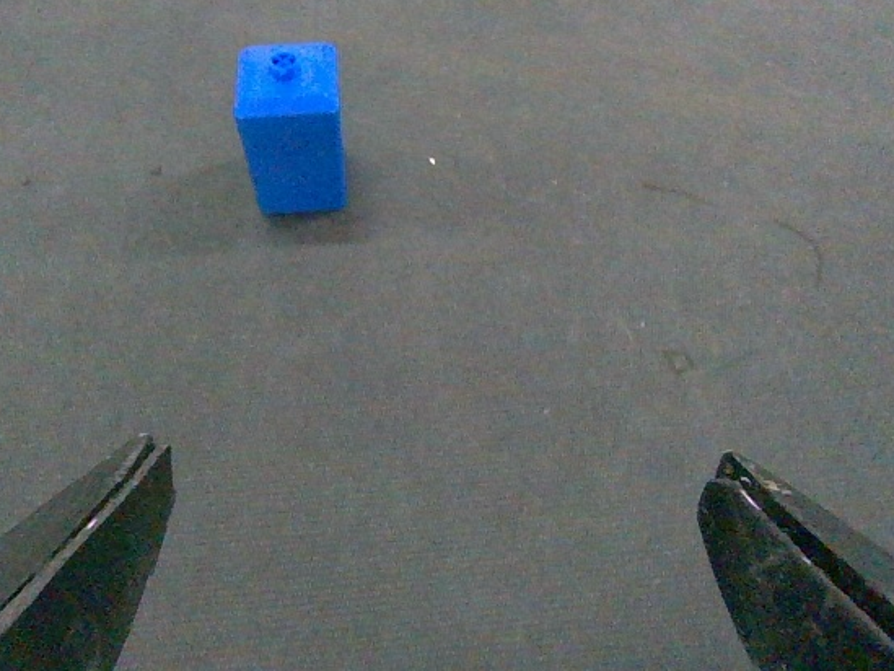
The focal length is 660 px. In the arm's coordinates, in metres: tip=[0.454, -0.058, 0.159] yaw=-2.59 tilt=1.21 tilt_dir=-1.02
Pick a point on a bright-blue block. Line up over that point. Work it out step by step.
Bright-blue block: pixel (285, 109)
Spot straight below the gripper: (431, 655)
Offset right in the image ~ -0.053 m
Offset up in the image ~ 0.204 m
Image right, in the arm's axes = (cos(yaw), sin(yaw)) = (cos(-2.59), sin(-2.59)) = (-0.852, -0.524)
Image up, in the arm's axes = (-sin(yaw), cos(yaw)) = (0.524, -0.852)
Move = offset right * image right + offset up * image up = -0.053 * (-0.852, -0.524) + 0.204 * (0.524, -0.852) = (0.152, -0.146) m
Target = tip + move = (0.454, -0.058) + (0.152, -0.146) = (0.606, -0.204) m
Distance to move = sqrt(0.152**2 + (-0.146)**2) = 0.211 m
Already lined up (within 0.02 m)? 0.211 >= 0.02, so no
